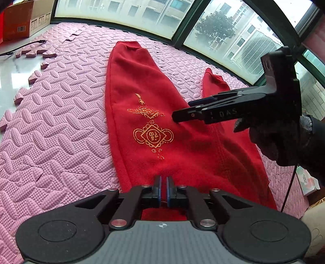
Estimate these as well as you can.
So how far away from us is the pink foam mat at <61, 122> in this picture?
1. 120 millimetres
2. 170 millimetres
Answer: 2
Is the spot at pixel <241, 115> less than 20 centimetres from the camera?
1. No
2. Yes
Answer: 2
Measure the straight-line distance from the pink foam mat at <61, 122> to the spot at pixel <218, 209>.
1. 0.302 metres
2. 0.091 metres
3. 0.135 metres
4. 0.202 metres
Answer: 4
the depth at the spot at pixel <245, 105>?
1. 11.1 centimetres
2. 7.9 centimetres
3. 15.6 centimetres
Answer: 3
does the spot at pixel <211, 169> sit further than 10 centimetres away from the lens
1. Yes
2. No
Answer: 1
